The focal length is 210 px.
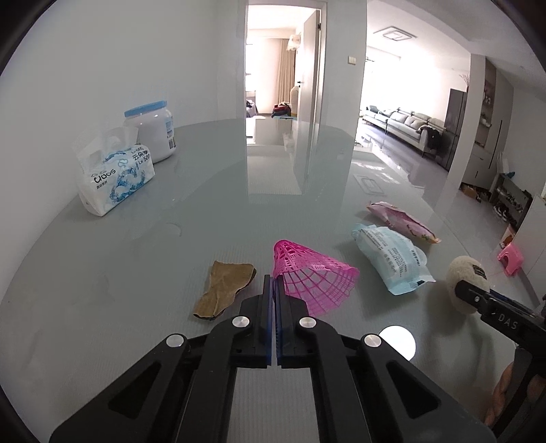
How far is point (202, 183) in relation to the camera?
37.7 centimetres

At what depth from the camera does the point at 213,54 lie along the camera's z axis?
1401 millimetres

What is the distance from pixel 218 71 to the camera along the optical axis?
5.048 ft

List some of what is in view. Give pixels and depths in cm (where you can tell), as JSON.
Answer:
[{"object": "pink mesh cone", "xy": [312, 274]}, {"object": "grey table", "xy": [136, 258], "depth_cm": 22.3}, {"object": "brown scrap", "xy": [224, 284], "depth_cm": 19.9}]

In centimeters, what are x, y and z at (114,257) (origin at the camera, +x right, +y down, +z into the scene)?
(-21.5, 3.9, 22.1)

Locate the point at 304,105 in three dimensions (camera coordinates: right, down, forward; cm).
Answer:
(40.9, -159.7, 236.8)

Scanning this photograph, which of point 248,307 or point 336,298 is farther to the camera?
point 336,298

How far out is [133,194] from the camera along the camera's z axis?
0.348 m

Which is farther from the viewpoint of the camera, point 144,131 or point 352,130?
point 352,130

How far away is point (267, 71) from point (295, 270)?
6.052 m

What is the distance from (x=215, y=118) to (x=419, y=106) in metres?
5.019

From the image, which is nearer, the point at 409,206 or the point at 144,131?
the point at 409,206

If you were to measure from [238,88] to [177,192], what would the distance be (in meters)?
1.926

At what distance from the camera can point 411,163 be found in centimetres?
289.9

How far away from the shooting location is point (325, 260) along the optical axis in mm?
151

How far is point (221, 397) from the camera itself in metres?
0.041

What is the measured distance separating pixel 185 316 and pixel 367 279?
0.639 feet

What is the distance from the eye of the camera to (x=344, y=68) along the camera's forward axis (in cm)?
155.4
